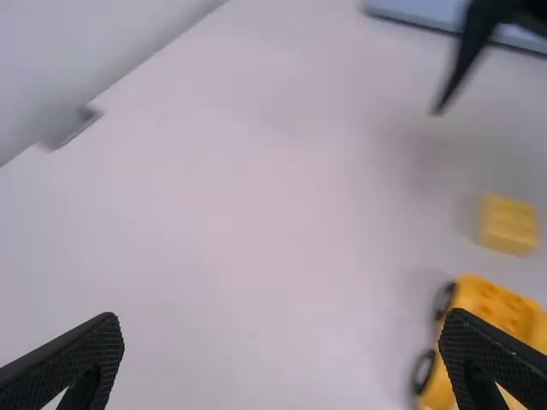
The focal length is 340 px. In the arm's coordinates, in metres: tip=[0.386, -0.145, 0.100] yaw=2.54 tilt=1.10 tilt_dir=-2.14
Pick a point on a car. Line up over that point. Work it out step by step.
Car: at (491, 308)
Spot straight below the gripper: (300, 397)
Gap right in the image ≈ 0.120 m
Gap up in the image ≈ 0.042 m
Image right, in the arm's axes = (cos(yaw), sin(yaw)) = (cos(2.54), sin(2.54)) = (-0.824, 0.566)
Image up, in the arm's axes = (-sin(yaw), cos(yaw)) = (-0.566, -0.824)
Move = gap right × image right + gap up × image up = 0.120 × (-0.824, 0.566) + 0.042 × (-0.566, -0.824) = (-0.123, 0.033) m
New position = tip + move = (0.386, -0.145) + (-0.123, 0.033) = (0.263, -0.112) m
Distance to move = √((-0.123)² + 0.033²) = 0.127 m
Lined up before the move (within 0.02 m)? 0.127 ≥ 0.02, so no
